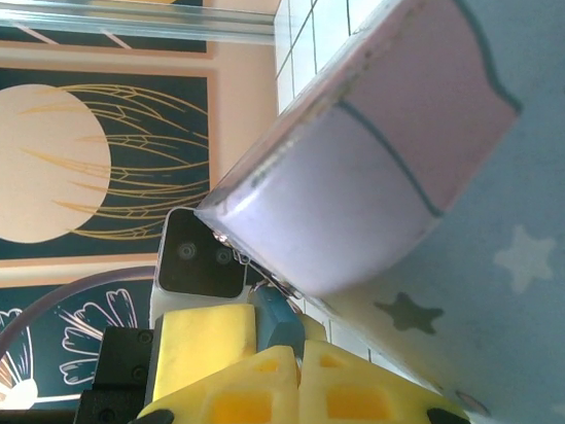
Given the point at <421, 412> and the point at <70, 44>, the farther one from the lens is the point at <70, 44>.
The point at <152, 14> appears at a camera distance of 686 mm.
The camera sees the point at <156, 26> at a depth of 694 mm.
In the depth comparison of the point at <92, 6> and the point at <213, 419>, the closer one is the point at <213, 419>.
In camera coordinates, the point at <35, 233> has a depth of 645 mm.
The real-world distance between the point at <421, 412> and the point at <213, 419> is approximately 34 mm.
